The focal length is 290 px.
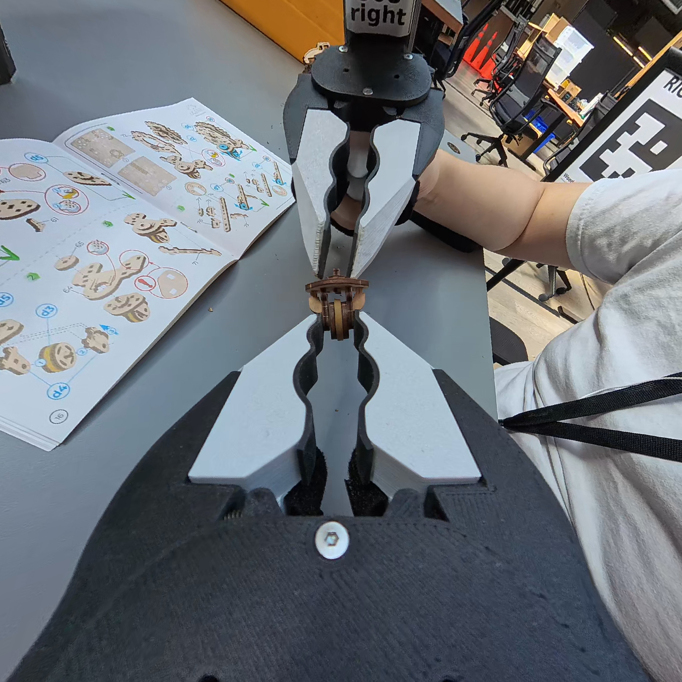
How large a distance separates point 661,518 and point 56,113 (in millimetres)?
535

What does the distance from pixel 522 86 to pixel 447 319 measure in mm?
4113

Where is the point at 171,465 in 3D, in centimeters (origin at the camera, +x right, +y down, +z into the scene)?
(-4.0, 2.9, 6.7)

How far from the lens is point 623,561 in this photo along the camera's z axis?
0.725 ft

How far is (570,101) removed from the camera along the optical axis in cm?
364.6

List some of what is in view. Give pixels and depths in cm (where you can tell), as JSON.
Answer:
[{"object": "small wooden model assembly", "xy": [337, 295]}, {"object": "grey table", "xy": [258, 332], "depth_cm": 19.8}, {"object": "open instruction booklet", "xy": [111, 258], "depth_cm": 16.6}]

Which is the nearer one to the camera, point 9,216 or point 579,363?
point 9,216

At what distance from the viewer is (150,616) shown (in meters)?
0.042

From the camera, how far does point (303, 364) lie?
0.098 metres

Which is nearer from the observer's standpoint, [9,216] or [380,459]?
[380,459]

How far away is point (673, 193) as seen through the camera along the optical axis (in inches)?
10.93

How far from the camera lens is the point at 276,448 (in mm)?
70

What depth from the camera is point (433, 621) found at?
41mm

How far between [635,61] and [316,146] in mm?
7097

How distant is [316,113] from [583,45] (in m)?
6.682

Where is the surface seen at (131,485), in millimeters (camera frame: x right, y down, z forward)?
(-46, 32, 63)

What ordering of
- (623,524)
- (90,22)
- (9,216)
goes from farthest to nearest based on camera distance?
1. (90,22)
2. (623,524)
3. (9,216)

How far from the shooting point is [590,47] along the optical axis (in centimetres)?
409.0
